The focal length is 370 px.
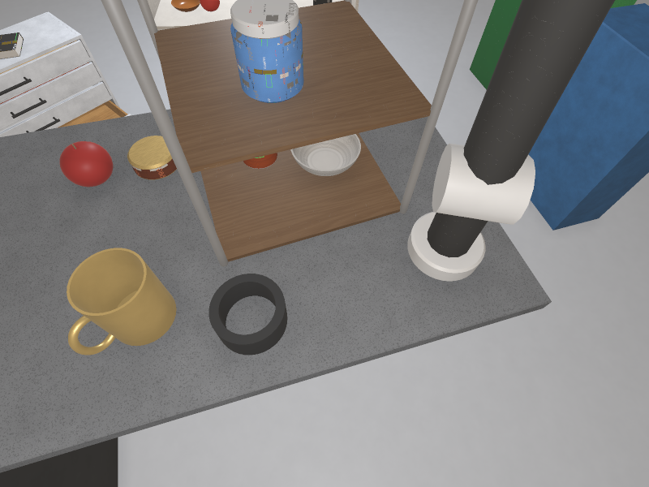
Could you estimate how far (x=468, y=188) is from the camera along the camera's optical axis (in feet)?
1.42

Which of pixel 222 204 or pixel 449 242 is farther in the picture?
pixel 222 204

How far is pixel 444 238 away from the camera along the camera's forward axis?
1.738 feet

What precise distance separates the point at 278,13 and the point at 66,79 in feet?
5.22

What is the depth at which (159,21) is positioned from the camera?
1.39 m

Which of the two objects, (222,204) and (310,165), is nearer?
(222,204)

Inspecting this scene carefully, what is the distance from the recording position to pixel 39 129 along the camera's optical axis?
1.54m

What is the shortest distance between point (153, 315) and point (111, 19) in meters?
0.34

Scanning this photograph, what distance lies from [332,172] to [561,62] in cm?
36.9

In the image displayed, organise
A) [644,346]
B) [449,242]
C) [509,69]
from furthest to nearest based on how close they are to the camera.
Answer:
[644,346] > [449,242] > [509,69]

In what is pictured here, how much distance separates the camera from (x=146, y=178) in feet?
2.19

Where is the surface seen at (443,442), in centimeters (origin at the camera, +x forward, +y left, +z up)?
(116.8, -37.5, -62.9)

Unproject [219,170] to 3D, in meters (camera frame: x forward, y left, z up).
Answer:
(0.681, 0.193, 0.134)

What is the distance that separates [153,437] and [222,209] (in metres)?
0.92

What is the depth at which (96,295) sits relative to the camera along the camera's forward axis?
19.36 inches

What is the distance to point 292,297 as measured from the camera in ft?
1.83

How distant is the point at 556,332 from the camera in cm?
136.8

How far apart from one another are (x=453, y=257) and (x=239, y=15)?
423 mm

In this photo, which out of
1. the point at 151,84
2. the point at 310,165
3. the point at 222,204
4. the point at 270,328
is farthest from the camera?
the point at 310,165

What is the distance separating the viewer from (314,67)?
0.52 meters

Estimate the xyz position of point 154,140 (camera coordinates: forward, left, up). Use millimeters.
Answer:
(682, 313, 191)

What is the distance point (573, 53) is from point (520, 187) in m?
0.15
